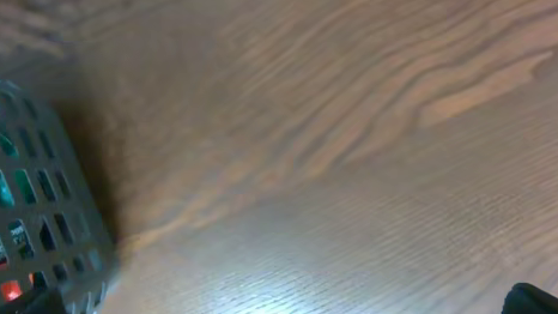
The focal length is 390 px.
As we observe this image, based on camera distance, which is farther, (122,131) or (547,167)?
(122,131)

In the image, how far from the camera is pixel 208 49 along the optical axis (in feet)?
1.17

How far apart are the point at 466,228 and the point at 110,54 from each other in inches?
13.95

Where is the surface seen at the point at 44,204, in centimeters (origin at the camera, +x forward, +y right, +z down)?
(28.8, -17.2, 3.5)

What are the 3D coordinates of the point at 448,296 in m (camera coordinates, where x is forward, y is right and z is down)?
(0.324, 0.146, 0.120)

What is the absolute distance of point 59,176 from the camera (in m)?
0.33

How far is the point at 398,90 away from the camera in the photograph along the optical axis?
33.1 centimetres

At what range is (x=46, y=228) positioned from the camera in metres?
0.28

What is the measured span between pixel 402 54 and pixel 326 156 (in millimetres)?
108

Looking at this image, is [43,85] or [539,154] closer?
[539,154]

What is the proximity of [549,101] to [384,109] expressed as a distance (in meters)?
0.13

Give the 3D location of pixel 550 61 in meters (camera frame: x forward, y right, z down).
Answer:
(0.313, 0.222, -0.078)

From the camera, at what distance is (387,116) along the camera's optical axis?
0.33 m

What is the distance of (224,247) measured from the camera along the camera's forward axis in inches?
13.89

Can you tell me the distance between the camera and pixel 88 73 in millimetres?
372

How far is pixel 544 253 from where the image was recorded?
12.31 inches

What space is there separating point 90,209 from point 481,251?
34.6 centimetres

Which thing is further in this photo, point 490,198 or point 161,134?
point 161,134

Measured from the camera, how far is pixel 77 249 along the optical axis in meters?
0.31

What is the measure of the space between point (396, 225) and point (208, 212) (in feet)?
0.55

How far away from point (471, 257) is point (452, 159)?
8.5 cm
